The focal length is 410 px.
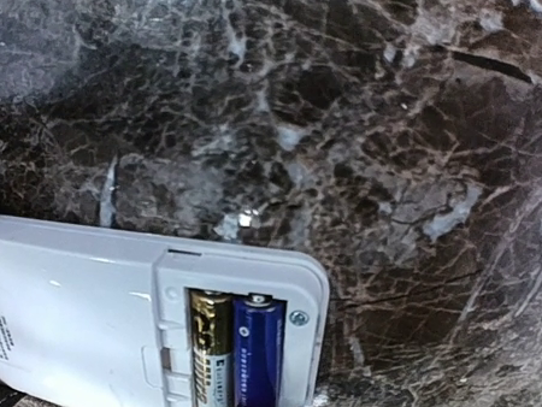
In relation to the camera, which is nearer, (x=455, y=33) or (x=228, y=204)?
(x=455, y=33)

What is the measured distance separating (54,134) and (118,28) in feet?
0.104

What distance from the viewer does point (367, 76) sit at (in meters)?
0.075

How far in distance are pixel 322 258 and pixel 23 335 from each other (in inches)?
3.21

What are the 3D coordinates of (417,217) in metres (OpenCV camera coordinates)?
(0.030, 0.003, 0.082)

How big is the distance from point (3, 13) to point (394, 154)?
0.102 meters

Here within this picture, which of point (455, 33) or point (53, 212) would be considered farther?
point (53, 212)

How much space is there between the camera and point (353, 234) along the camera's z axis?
0.086 meters

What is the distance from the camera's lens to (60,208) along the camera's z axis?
0.327 feet

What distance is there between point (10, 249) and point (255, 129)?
0.065 metres

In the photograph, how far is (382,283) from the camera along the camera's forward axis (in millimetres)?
89

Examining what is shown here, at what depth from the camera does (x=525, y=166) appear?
2.92 inches

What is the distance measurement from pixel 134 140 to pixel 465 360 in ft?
0.317

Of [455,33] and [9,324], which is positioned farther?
[9,324]

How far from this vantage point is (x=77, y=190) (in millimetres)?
97

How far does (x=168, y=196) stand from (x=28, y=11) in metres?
0.060

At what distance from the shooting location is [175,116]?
0.280ft

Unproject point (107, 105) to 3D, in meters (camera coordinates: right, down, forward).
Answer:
(-0.037, -0.023, 0.087)

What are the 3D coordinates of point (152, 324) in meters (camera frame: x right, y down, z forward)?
(-0.026, 0.027, 0.086)

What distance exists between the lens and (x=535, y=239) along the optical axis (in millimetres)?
78

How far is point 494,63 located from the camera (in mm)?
69
